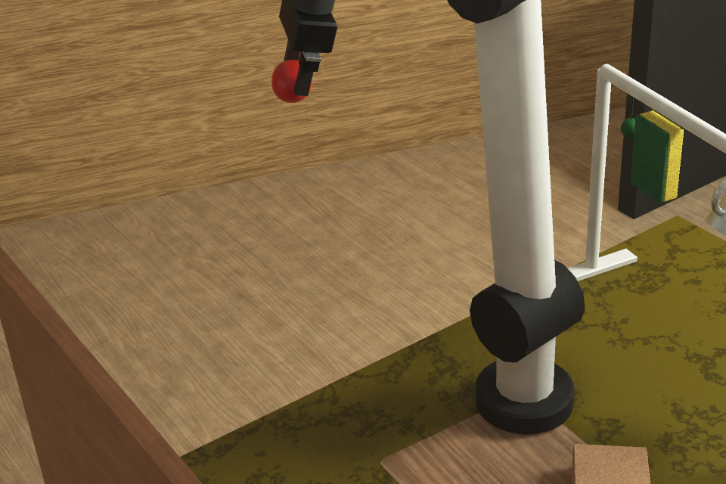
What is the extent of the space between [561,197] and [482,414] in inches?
80.13

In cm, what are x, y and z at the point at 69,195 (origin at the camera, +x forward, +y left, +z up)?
(360.5, 90.5, 14.3)

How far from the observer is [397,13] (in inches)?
142.58

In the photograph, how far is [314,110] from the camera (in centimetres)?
370.8

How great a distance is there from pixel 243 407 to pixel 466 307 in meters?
0.676

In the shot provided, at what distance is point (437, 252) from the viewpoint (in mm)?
3349

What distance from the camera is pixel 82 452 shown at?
4.039 feet

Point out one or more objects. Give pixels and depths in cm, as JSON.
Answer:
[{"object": "ball", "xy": [628, 128], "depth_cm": 168.8}]

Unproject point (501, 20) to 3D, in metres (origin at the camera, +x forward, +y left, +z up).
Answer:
(1.335, -0.157, 0.253)

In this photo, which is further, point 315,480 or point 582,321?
point 582,321

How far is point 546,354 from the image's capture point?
1560mm

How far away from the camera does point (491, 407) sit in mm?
1595

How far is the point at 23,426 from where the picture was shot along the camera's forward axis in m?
2.805

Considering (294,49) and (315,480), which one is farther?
(294,49)

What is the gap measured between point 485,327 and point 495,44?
1.297 ft

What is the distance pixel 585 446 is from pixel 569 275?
0.223m

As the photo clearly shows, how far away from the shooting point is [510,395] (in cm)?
159.7

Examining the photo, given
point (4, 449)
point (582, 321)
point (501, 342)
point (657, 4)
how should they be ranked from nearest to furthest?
point (501, 342)
point (582, 321)
point (4, 449)
point (657, 4)
